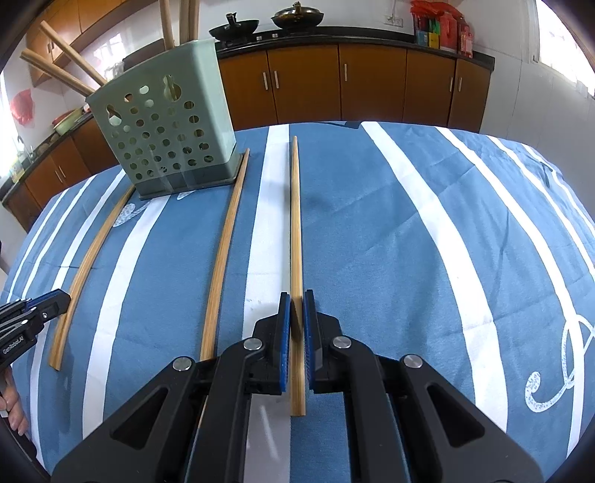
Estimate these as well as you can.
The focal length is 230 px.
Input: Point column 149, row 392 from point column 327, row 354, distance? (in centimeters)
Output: 6.4 centimeters
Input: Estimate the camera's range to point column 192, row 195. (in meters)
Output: 0.213 meters
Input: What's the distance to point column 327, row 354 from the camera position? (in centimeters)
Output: 7.6 centimeters
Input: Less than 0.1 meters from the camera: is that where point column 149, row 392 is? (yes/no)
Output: yes
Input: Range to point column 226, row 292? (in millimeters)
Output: 140 millimeters
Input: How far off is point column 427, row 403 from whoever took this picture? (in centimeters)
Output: 4.6 centimeters
